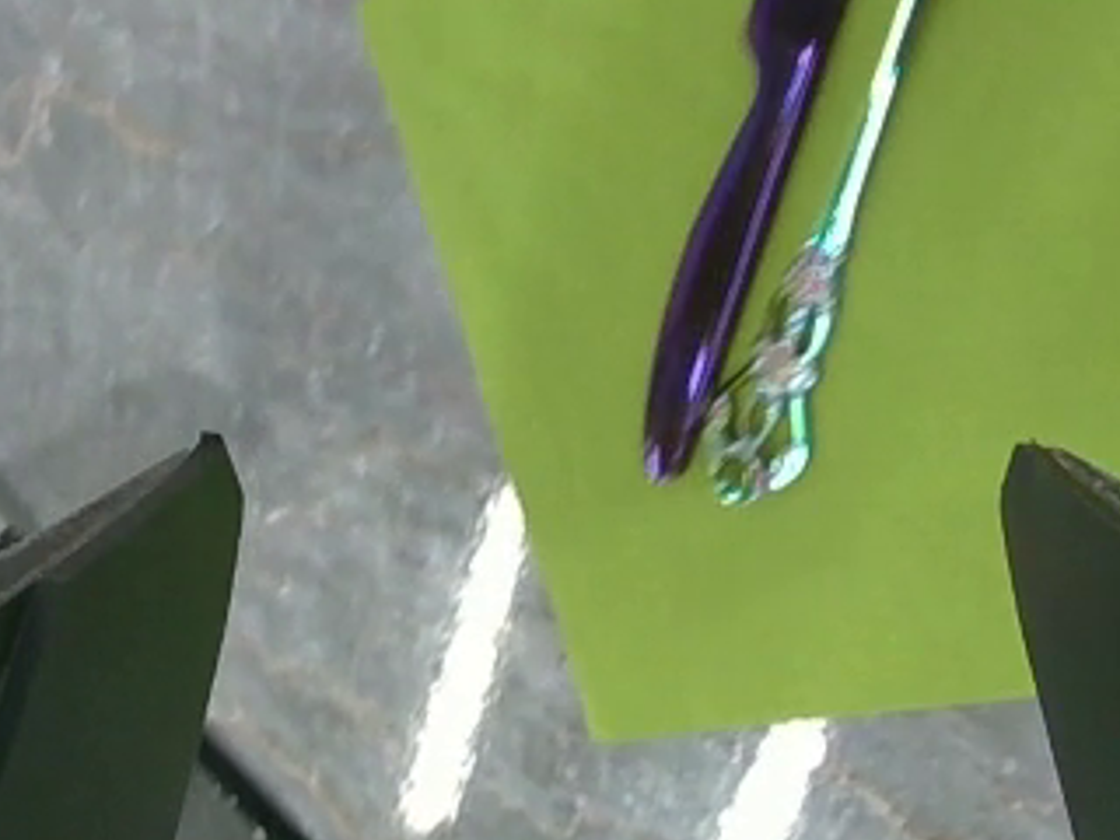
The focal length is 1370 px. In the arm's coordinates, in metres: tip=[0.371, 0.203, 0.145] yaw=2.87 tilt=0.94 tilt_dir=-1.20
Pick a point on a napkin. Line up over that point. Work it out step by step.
Napkin: pixel (1069, 281)
Where the gripper would land: (1076, 314)
Offset right in the picture ≈ -0.002 m
Offset up in the picture ≈ 0.006 m
Picture right, in the arm's axes = (cos(yaw), sin(yaw)) = (cos(2.87), sin(2.87)) = (-0.963, 0.268)
Picture up, in the arm's axes = (-sin(yaw), cos(yaw)) = (-0.268, -0.963)
Move = offset right × picture right + offset up × picture up = -0.002 × (-0.963, 0.268) + 0.006 × (-0.268, -0.963) = (0.000, -0.006) m
Target = tip + move = (0.371, 0.203) + (0.000, -0.006) = (0.371, 0.197) m
Length of the move = √(0.000² + (-0.006)²) = 0.006 m
Lined up to begin with (within 0.02 m)? 0.006 < 0.02, so yes
